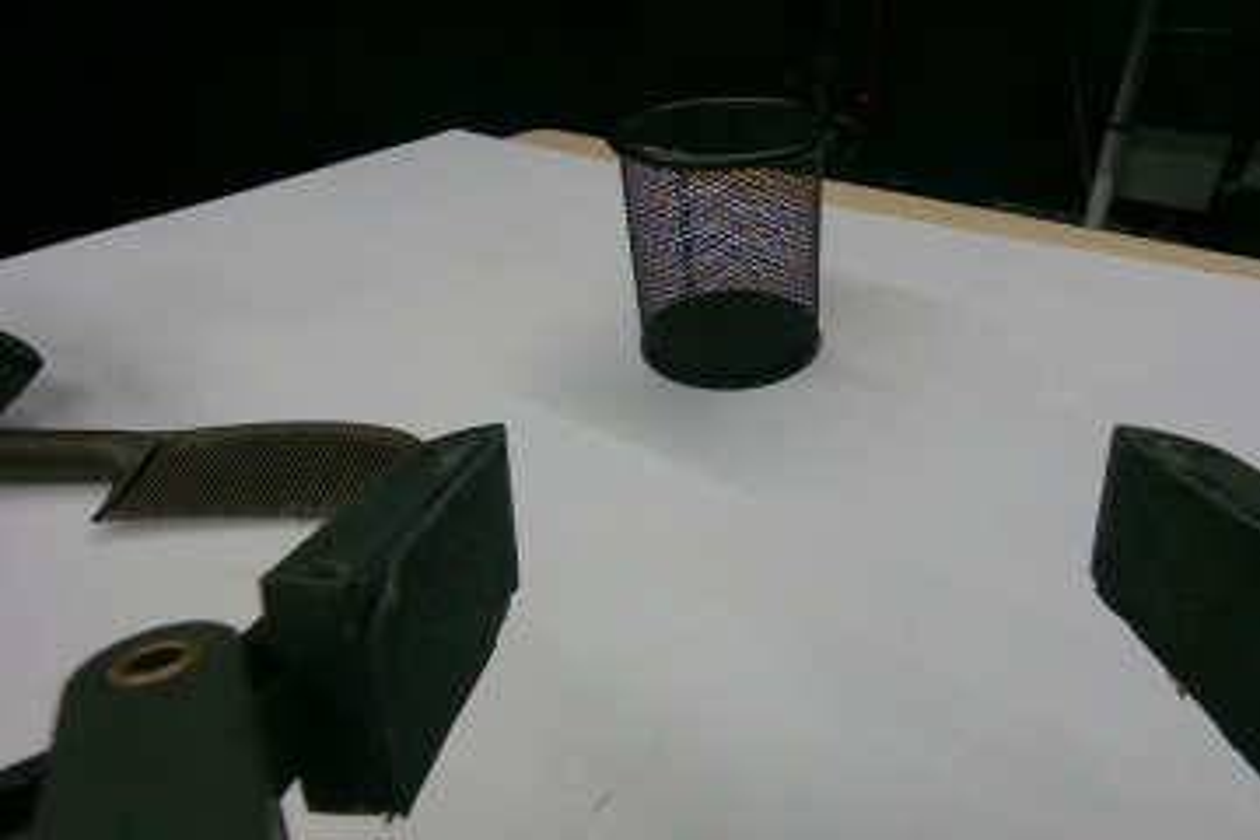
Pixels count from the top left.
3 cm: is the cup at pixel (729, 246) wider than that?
Yes.
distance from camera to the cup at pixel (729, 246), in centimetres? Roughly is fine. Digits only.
29
